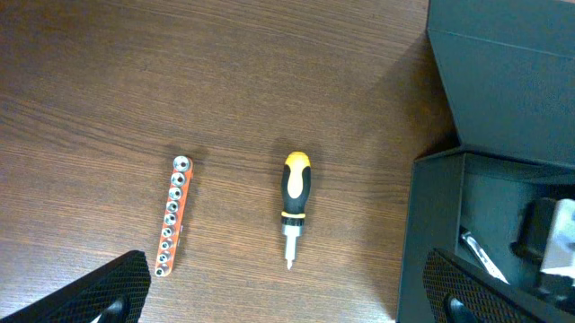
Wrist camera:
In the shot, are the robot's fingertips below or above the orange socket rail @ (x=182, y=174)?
below
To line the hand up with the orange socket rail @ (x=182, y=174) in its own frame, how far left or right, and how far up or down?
10.5 centimetres to the left, 6.8 centimetres down
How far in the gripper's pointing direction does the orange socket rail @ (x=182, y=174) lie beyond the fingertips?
18.6 centimetres
